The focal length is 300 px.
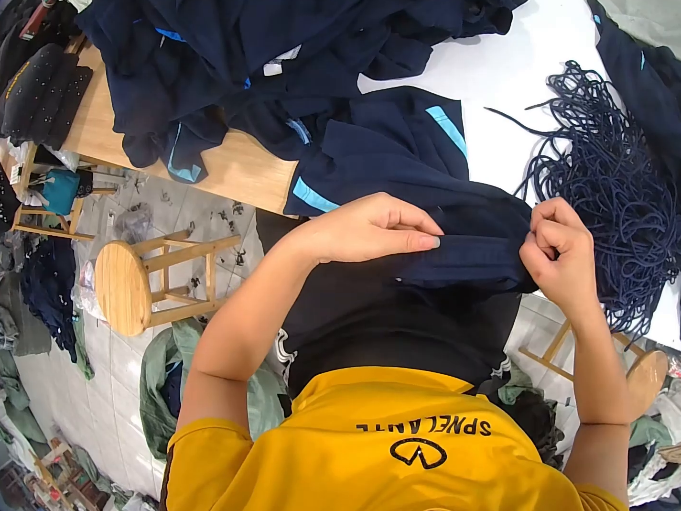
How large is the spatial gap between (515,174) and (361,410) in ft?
1.34

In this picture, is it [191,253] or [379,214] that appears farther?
[191,253]

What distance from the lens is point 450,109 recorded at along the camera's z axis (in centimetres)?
39.1

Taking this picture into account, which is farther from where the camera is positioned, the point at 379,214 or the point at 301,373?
the point at 301,373

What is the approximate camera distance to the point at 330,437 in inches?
8.05

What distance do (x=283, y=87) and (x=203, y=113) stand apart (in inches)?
7.25

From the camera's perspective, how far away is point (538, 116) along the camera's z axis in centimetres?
38.2

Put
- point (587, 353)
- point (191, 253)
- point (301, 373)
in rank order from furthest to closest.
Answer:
point (191, 253) > point (301, 373) > point (587, 353)

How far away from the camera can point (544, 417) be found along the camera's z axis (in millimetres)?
996

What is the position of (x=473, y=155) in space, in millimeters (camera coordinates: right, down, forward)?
(203, -157, 405)

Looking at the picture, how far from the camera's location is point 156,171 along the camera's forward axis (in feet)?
1.62

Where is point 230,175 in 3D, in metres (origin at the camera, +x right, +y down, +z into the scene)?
(-0.194, -0.137, 0.475)

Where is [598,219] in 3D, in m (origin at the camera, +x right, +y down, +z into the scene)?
(0.392, -0.056, 0.321)

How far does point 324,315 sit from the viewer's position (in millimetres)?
487

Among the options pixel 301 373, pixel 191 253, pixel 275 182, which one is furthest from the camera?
pixel 191 253

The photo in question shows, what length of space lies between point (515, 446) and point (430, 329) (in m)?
0.21

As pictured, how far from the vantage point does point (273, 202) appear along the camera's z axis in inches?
18.20

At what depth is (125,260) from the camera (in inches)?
27.24

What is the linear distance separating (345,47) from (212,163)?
0.975ft

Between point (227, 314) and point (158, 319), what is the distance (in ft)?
2.31

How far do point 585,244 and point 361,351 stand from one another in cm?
29.4

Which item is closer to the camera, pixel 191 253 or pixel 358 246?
pixel 358 246

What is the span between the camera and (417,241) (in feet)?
0.85
